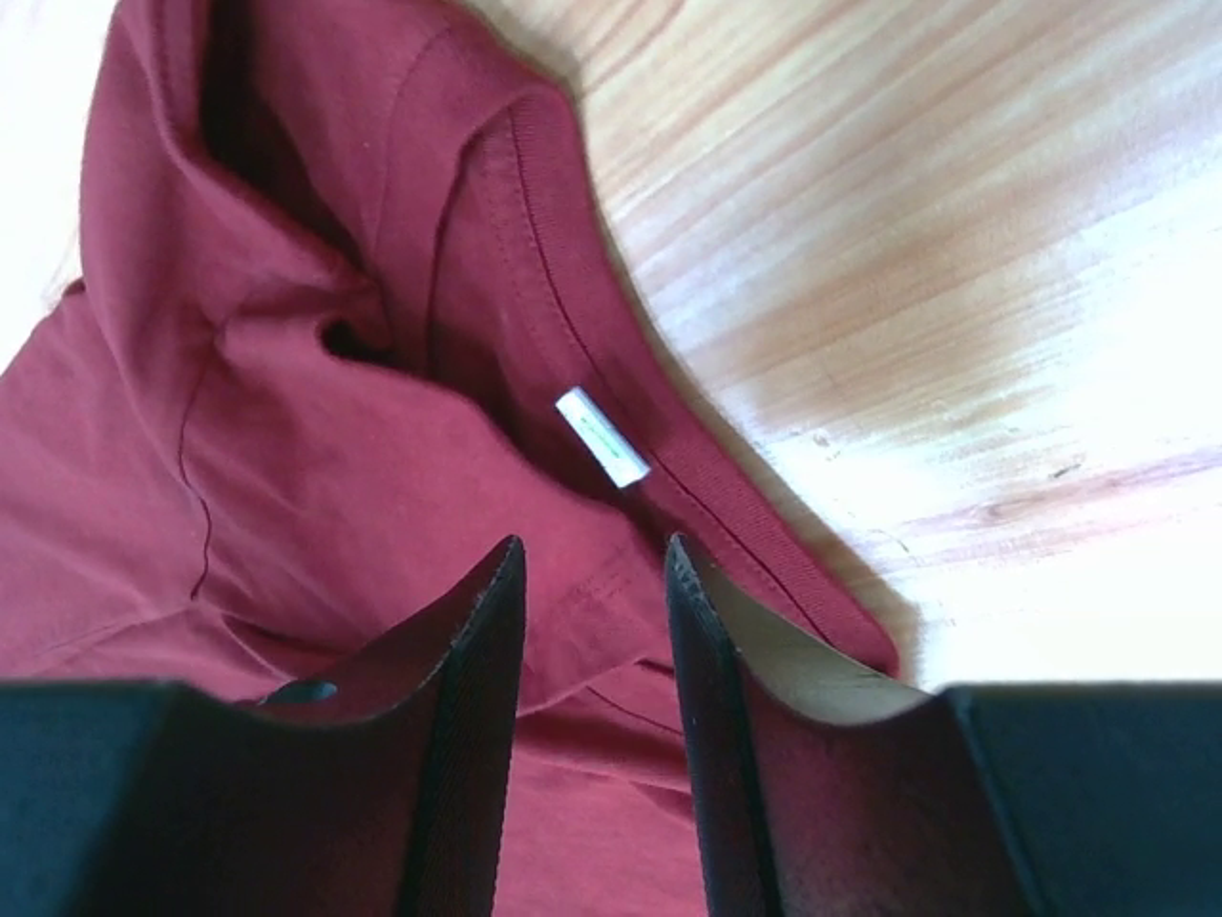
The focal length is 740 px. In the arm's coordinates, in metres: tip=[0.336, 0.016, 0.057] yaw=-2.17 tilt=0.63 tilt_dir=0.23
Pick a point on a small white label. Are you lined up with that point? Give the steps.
Small white label: pixel (617, 457)
Going straight down, the gripper lands at: (669, 480)
Error right in the picture: about -0.011 m
Error up in the picture: about 0.006 m
Picture right, in the arm's axes = (cos(yaw), sin(yaw)) = (cos(-2.17), sin(-2.17)) = (-0.564, -0.826)
Picture up, in the arm's axes = (-sin(yaw), cos(yaw)) = (0.826, -0.564)
Move = error right * picture right + error up * picture up = -0.011 * (-0.564, -0.826) + 0.006 * (0.826, -0.564) = (0.011, 0.006) m
Target = tip + move = (0.336, 0.016) + (0.011, 0.006) = (0.347, 0.022) m
Length of the move = sqrt(0.011^2 + 0.006^2) = 0.013 m
Lined up (within 0.02 m)? 0.013 < 0.02, so yes
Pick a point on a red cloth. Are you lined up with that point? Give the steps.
Red cloth: pixel (281, 419)
Going straight down, the gripper lands at: (669, 480)
Error right in the picture: about -0.129 m
Error up in the picture: about -0.008 m (measured parallel to the ground, though from here the point appears above the landing spot)
Picture right, in the arm's axes = (cos(yaw), sin(yaw)) = (cos(-2.17), sin(-2.17)) = (-0.564, -0.826)
Picture up, in the arm's axes = (-sin(yaw), cos(yaw)) = (0.826, -0.564)
Move = error right * picture right + error up * picture up = -0.129 * (-0.564, -0.826) + (-0.008) * (0.826, -0.564) = (0.066, 0.111) m
Target = tip + move = (0.336, 0.016) + (0.066, 0.111) = (0.402, 0.127) m
Length of the move = sqrt(0.066^2 + 0.111^2) = 0.129 m
Lined up (within 0.02 m)? 0.129 >= 0.02, so no
